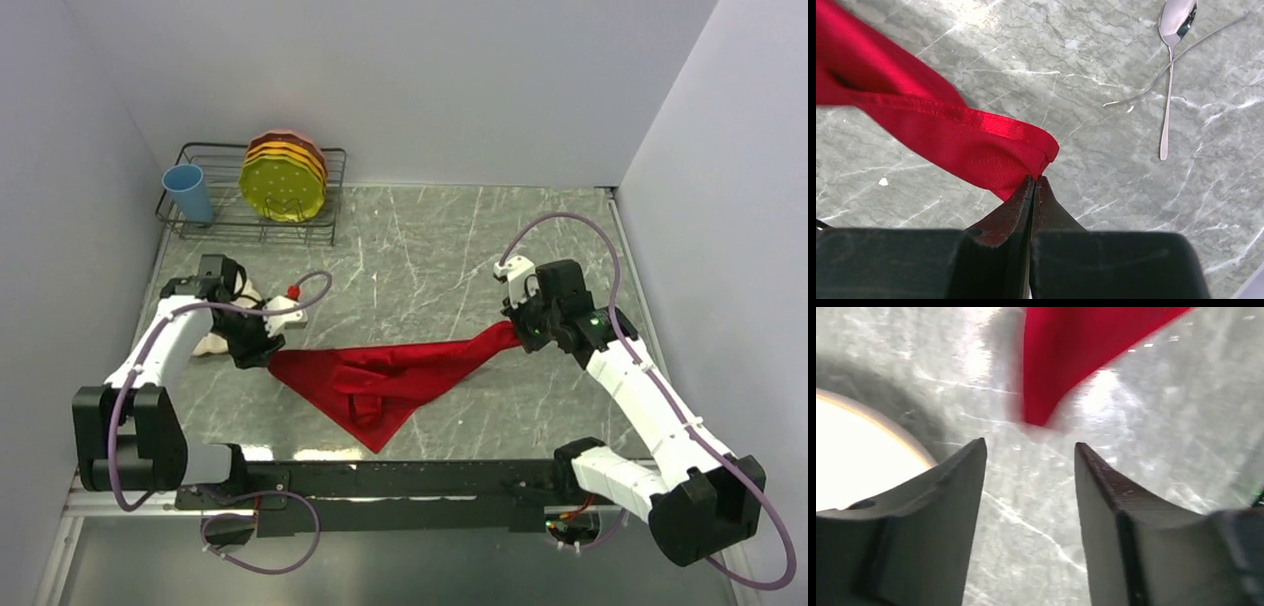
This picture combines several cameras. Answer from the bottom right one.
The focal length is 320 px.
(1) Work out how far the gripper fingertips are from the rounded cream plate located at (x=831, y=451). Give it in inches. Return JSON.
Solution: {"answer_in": 6.0}
